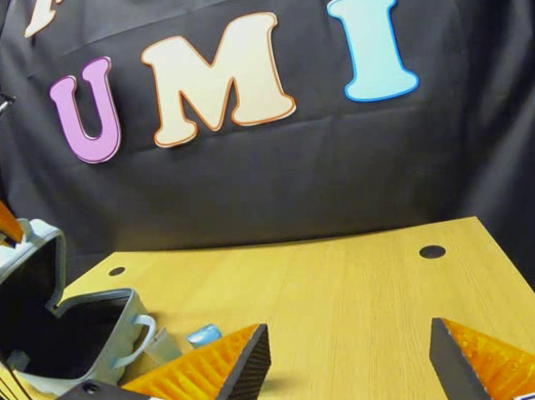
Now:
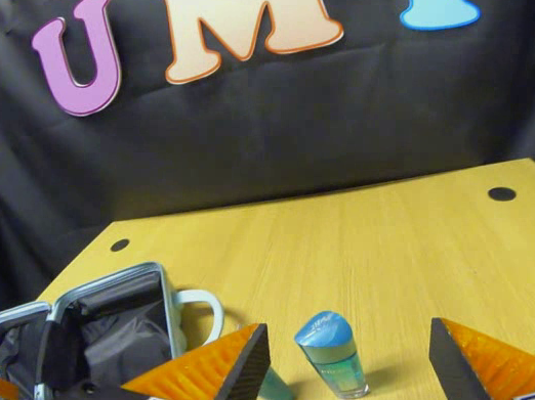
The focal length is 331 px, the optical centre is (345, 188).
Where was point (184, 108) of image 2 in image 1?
[170, 166]
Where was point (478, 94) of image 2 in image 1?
[420, 158]
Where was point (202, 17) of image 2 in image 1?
[182, 90]
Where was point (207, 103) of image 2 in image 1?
[188, 163]
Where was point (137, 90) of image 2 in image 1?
[134, 148]
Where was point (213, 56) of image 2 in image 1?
[191, 125]
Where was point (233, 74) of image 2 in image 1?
[207, 140]
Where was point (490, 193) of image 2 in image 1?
[421, 251]
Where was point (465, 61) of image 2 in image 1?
[406, 129]
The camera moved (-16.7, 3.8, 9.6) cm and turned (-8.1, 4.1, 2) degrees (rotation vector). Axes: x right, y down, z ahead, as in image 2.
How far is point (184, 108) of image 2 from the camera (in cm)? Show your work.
Match in image 1: (170, 166)
Lens distortion: too large to triangulate
Depth ≈ 61.7 cm
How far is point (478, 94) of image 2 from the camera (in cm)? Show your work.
Match in image 1: (420, 158)
Lens distortion: too large to triangulate
Depth ≈ 63.5 cm
